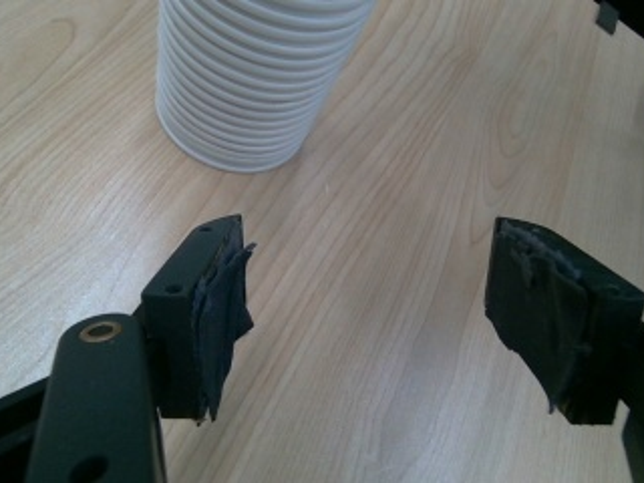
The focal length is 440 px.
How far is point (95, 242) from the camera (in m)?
0.163
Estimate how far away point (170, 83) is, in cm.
17.0
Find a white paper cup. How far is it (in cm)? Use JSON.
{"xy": [254, 55], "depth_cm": 14.0}
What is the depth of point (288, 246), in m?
0.191
